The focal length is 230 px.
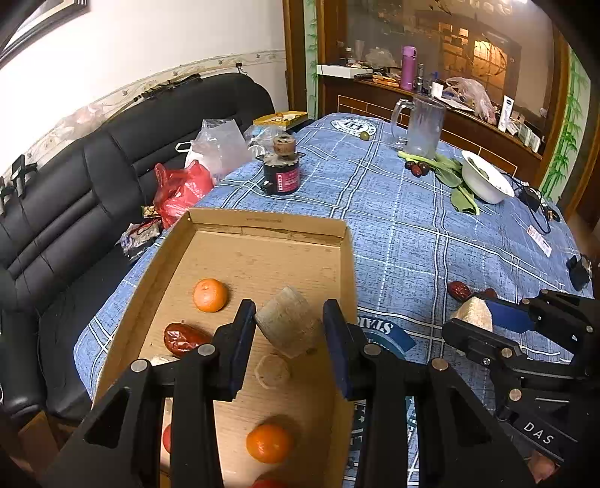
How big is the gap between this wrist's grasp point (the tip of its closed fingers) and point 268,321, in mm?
28

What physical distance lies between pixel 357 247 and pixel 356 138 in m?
0.36

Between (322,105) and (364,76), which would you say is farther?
(322,105)

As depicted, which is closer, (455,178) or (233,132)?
(455,178)

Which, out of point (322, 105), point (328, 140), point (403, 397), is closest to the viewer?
point (403, 397)

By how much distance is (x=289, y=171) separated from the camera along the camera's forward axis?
33.3 cm

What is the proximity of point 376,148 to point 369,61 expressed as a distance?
981 mm

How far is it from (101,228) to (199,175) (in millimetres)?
502

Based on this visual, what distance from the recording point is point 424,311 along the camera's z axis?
0.709ft

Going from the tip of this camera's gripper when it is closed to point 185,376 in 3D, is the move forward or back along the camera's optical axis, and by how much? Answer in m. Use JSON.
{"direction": "back", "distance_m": 0.069}

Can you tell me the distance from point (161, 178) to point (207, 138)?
19.7cm

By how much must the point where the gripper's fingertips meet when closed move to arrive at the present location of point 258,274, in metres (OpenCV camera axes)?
(-0.034, -0.004, 0.120)

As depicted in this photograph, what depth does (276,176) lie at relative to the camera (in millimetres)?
336

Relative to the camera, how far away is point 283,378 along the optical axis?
0.16m

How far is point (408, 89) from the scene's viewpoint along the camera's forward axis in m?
0.77

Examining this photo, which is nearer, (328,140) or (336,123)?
(328,140)

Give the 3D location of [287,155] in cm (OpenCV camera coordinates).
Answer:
(-0.2, -13.2, 31.8)

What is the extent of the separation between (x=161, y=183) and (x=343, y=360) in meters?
0.76

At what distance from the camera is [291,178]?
343 mm

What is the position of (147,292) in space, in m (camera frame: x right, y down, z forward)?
(-0.148, 0.049, 0.206)

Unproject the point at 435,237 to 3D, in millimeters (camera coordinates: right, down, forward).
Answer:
(207, -12, 281)

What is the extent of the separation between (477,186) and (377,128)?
0.33m

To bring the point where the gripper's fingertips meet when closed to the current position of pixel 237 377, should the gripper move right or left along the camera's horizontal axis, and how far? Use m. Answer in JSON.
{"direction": "left", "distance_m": 0.018}

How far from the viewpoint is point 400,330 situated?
20.5 cm

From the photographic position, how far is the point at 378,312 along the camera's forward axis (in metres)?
0.22

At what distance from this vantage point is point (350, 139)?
0.48 metres

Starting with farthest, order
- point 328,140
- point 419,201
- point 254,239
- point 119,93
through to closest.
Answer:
point 119,93, point 328,140, point 419,201, point 254,239
